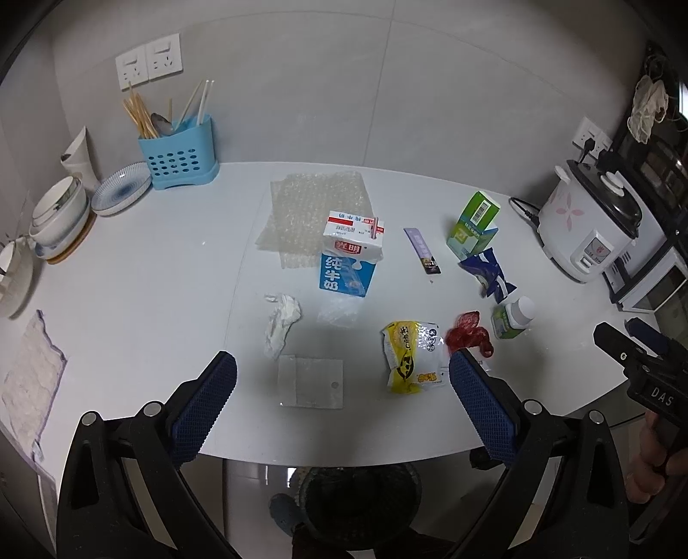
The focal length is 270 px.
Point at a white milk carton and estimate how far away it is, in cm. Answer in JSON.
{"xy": [349, 257], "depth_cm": 30.0}
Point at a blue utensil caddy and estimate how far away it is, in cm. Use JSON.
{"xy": [182, 158], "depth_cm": 41.7}
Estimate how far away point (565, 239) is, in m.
0.410
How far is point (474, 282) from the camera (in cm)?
40.4
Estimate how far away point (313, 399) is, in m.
0.280
